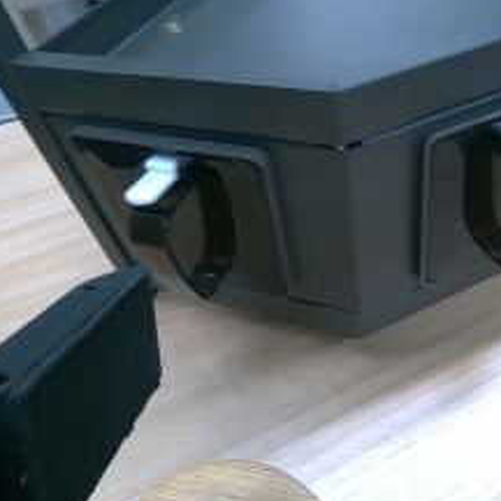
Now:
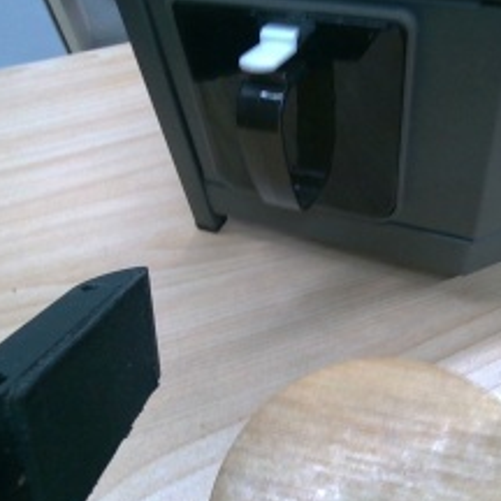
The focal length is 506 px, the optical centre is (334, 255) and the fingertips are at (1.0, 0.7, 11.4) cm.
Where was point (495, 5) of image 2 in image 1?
[328, 148]
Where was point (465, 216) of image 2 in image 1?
[348, 295]
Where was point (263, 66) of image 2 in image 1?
[143, 199]
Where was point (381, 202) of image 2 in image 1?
[276, 287]
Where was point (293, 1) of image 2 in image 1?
[168, 140]
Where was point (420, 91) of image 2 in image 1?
[286, 205]
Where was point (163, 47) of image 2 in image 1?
[74, 165]
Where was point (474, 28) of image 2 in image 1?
[317, 163]
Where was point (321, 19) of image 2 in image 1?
[193, 154]
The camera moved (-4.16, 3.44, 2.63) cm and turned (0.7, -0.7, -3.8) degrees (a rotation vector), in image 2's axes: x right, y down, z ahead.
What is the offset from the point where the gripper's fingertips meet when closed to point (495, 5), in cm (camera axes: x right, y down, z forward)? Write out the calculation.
In image 1: (328, 148)
Lens distortion: small
With the camera's turn undone = (328, 148) rotated by (-0.7, 0.7, 3.8) degrees = (341, 154)
Disparity in x = 341 - 495 = -154 px
Pixels from centre = 341 - 334 = 7 px
Depth = (focal length * move right - pixels from centre * move ahead) / disparity = (506 * (-4.16) - 7 * 2.63) / (-154) = (-2104.96 - 18.41) / (-154) = -2123.37 / (-154) = 13.8 cm
Right of the camera = (x - centre x) * depth / focal length = (495 - 334) * 13.8 / 506 = 4.4 cm
Down from the camera = (y - centre y) * depth / focal length = (5 - 255) * 13.8 / 506 = -6.8 cm
From the fingertips = (right, down, depth) - fingertips = (4.4, -6.8, 13.8) - (1.0, 0.7, 11.4) = (3.4, -7.5, 2.4) cm
Would closing now pinch that exact spot? no
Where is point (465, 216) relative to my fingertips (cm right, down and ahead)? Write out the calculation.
In image 1: (348, 295)
Lens distortion: small
With the camera's turn undone = (348, 295) rotated by (-0.7, 0.7, 3.8) degrees = (351, 302)
Disparity in x = 351 - 465 = -114 px
Pixels from centre = 351 - 334 = 17 px
Depth = (focal length * move right - pixels from centre * move ahead) / disparity = (506 * (-4.16) - 17 * 2.63) / (-114) = (-2104.96 - 44.71) / (-114) = -2149.67 / (-114) = 18.9 cm
Right of the camera = (x - centre x) * depth / focal length = (465 - 334) * 18.9 / 506 = 4.9 cm
Down from the camera = (y - centre y) * depth / focal length = (216 - 255) * 18.9 / 506 = -1.5 cm
From the fingertips = (right, down, depth) - fingertips = (4.9, -1.5, 18.9) - (1.0, 0.7, 11.4) = (3.9, -2.2, 7.5) cm
Would closing now pinch that exact spot? no
